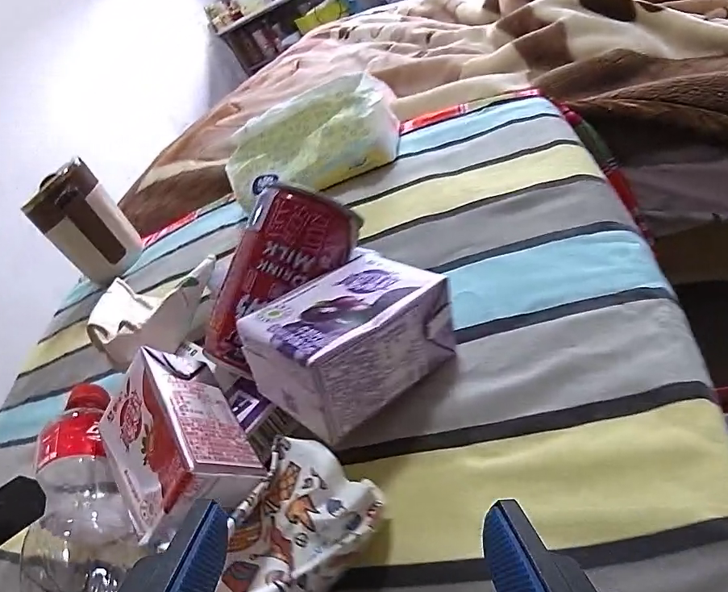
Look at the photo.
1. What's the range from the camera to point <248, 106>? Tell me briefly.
In camera coordinates, point <248, 106> has a depth of 89.1 cm.
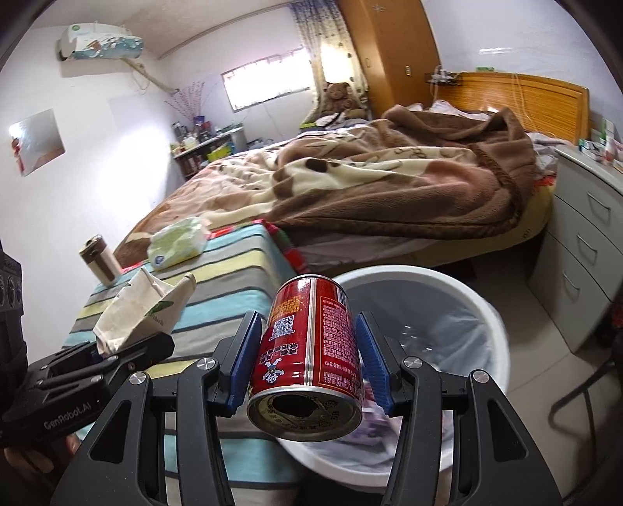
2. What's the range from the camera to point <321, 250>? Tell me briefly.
In camera coordinates, point <321, 250> has a depth of 55.0 cm.
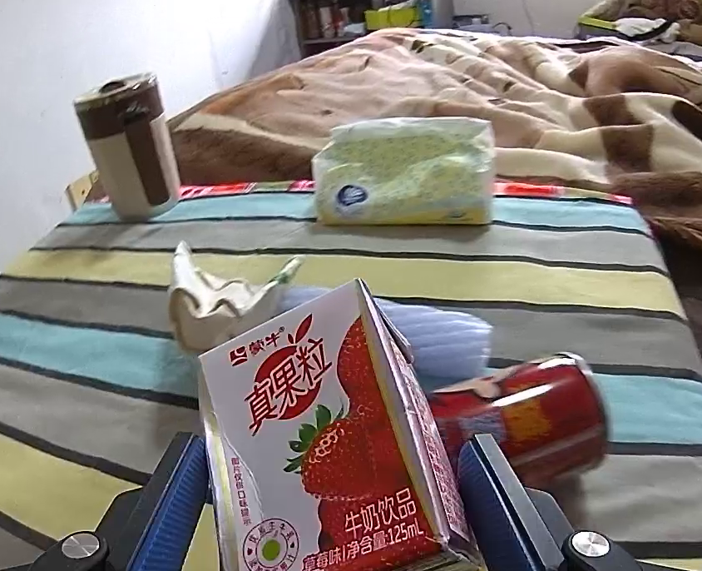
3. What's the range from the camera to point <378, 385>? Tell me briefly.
In camera coordinates, point <378, 385> has a depth of 10.5 cm.
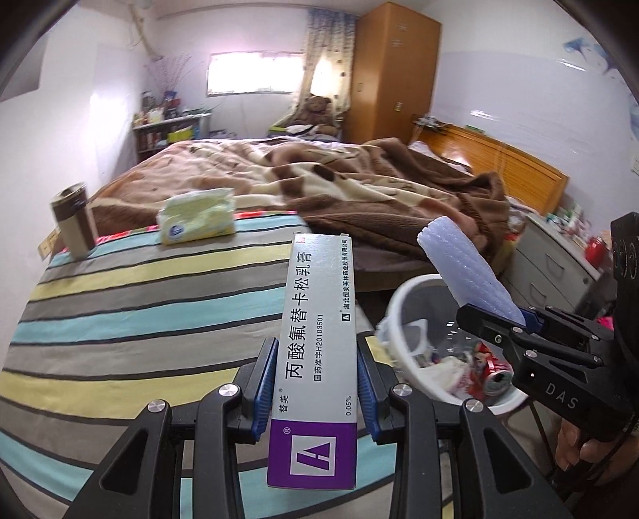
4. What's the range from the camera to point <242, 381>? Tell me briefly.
In camera coordinates, point <242, 381> has a depth of 8.2 cm.
